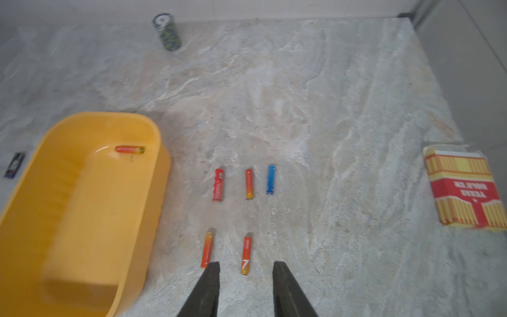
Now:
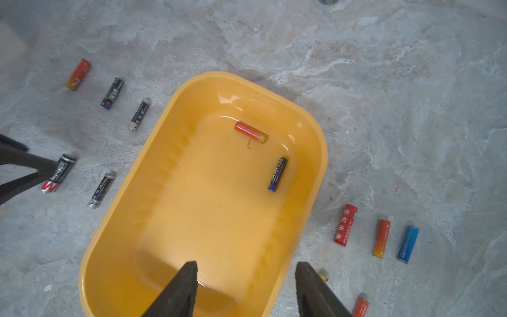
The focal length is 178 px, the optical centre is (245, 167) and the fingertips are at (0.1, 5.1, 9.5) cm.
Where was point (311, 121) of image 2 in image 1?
[146, 119]
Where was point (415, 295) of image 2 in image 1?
[290, 216]
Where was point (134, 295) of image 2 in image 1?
out of view
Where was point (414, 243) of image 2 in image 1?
[275, 177]
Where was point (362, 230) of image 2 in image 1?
[235, 184]
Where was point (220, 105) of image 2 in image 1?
[98, 139]
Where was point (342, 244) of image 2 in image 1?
[218, 201]
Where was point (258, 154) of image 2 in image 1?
[140, 162]
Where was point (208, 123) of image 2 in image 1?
[93, 156]
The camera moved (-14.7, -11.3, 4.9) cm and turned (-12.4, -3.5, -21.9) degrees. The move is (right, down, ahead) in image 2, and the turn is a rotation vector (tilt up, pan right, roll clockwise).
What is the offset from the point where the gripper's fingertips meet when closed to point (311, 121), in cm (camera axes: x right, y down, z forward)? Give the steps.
Match in image 1: (146, 119)
Lens distortion: small
Corrected for the turn = (146, 119) rotated by (12.4, 3.5, 21.9) degrees = (184, 42)
Disparity in x = 184 - 311 = -127 px
Pixels from centre = 184 - 245 = -61 px
Depth = (focal length * move right - pixels from centre * move ahead) / disparity = (178 * (-14.7) - (-61) * 4.9) / (-127) = (-2616.6 - (-298.9)) / (-127) = -2317.7 / (-127) = 18.2 cm
Right of the camera: about 6.8 cm
Down from the camera: about -4.4 cm
From the fingertips = (right, down, depth) - fingertips = (6.8, -4.4, 18.2) - (0.1, 5.1, 9.5) = (6.7, -9.5, 8.7) cm
Is that point where the fingertips would close? no
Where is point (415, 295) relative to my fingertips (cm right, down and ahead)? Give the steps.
Match in image 1: (290, 216)
Lens distortion: small
Corrected for the turn = (290, 216) rotated by (12.4, 3.5, 21.9) degrees = (285, 192)
Disparity in x = 285 - 415 = -130 px
Pixels from centre = 285 - 245 = 40 px
Depth = (focal length * move right - pixels from centre * move ahead) / disparity = (178 * (-14.7) - 40 * 4.9) / (-130) = (-2616.6 - 196) / (-130) = -2812.6 / (-130) = 21.6 cm
Right of the camera: about 20.7 cm
Down from the camera: about 14.5 cm
From the fingertips = (right, down, depth) - fingertips = (20.7, 14.5, 21.6) - (0.1, 5.1, 9.5) = (20.6, 9.4, 12.1) cm
Is that point where the fingertips would close? no
